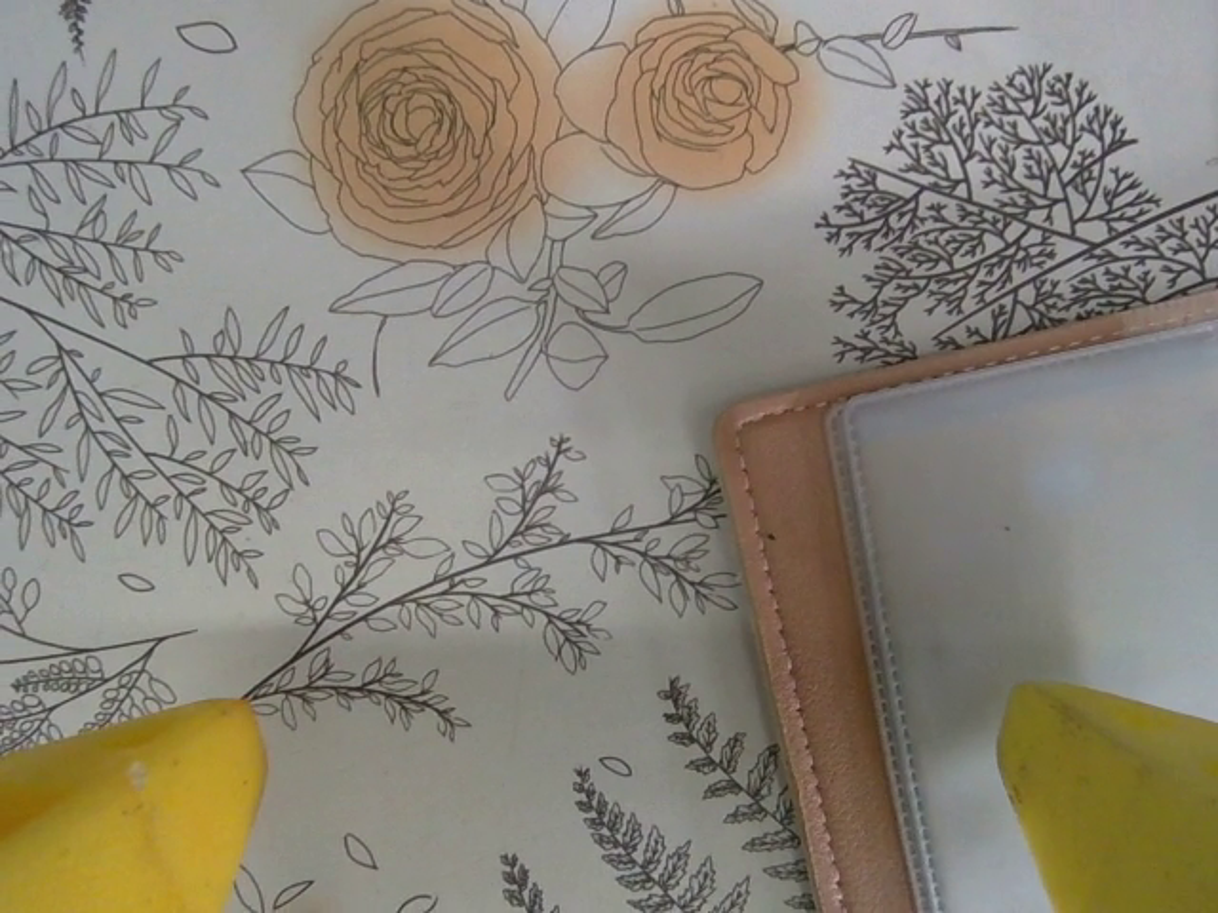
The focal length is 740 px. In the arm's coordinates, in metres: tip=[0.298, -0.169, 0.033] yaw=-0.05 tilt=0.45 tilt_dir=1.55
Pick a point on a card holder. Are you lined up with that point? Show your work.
Card holder: at (790, 630)
Going straight down, the gripper lands at: (630, 684)
Error right in the image ≈ 0.024 m
Error up in the image ≈ 0.009 m
Image right, in the arm's axes = (cos(yaw), sin(yaw)) = (cos(-0.05), sin(-0.05)) = (0.999, -0.050)
Image up, in the arm's axes = (-sin(yaw), cos(yaw)) = (0.050, 0.999)
Move = error right × image right + error up × image up = 0.024 × (0.999, -0.050) + 0.009 × (0.050, 0.999) = (0.024, 0.008) m
New position = tip + move = (0.298, -0.169) + (0.024, 0.008) = (0.322, -0.161) m
Length of the move = √(0.024² + 0.008²) = 0.025 m
Lined up (within 0.02 m)? 0.025 ≥ 0.02, so no
